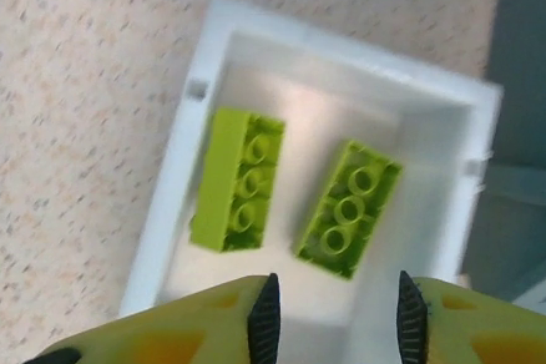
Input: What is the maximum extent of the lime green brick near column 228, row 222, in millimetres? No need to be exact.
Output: ~64 millimetres
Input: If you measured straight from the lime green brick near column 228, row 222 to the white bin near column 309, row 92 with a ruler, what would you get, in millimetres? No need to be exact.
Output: ~80 millimetres
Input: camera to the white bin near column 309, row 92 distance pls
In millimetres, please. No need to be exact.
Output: ~258 millimetres
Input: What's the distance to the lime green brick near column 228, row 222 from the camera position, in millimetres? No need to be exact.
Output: ~220 millimetres
